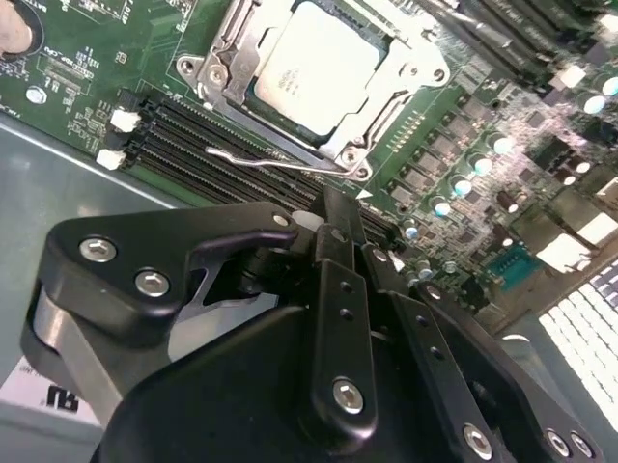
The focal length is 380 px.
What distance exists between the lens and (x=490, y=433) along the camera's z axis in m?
0.069

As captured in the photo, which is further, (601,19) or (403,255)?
(403,255)

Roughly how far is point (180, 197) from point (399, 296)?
0.448ft

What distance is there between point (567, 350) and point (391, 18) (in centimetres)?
17.4

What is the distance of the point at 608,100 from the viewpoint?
0.178 metres

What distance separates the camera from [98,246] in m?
0.074

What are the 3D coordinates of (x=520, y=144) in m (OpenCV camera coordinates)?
(0.106, -0.042, 0.188)

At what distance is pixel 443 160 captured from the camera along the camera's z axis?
0.191 m

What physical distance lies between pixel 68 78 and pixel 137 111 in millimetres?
37

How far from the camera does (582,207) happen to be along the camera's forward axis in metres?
0.188

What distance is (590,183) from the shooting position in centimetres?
19.3

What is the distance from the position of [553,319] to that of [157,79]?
0.744ft

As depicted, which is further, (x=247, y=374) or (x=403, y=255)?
(x=403, y=255)

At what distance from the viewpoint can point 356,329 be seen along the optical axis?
8.2 cm

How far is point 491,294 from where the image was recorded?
227 mm

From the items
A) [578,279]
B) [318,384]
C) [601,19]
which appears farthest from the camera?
[578,279]

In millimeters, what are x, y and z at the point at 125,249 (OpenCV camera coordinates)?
(-36, 4, 76)
